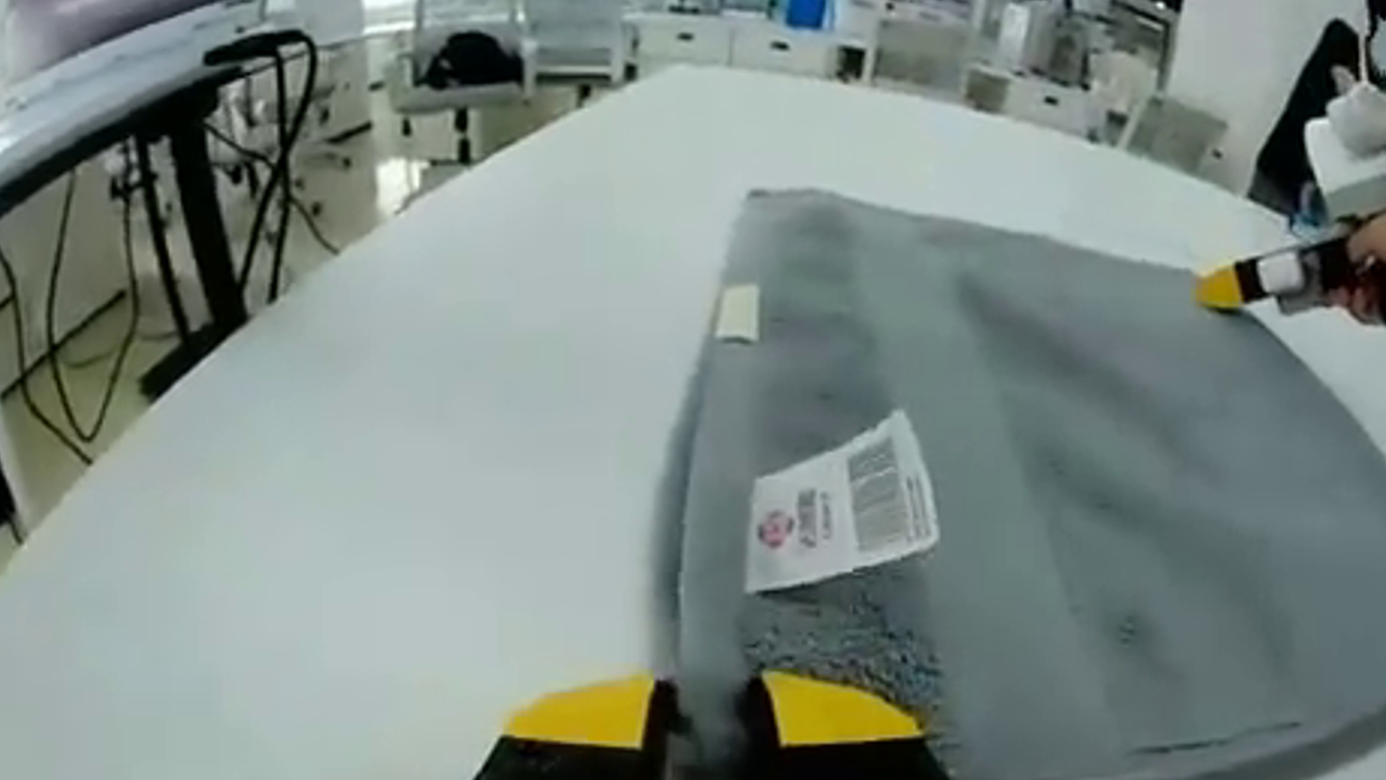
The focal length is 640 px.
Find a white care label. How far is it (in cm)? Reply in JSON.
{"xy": [854, 507], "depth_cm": 15.5}
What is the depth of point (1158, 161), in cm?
230.5
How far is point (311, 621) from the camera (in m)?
0.124
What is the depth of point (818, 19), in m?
3.041
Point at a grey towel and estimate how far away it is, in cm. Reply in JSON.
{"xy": [1188, 576], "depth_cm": 14.8}
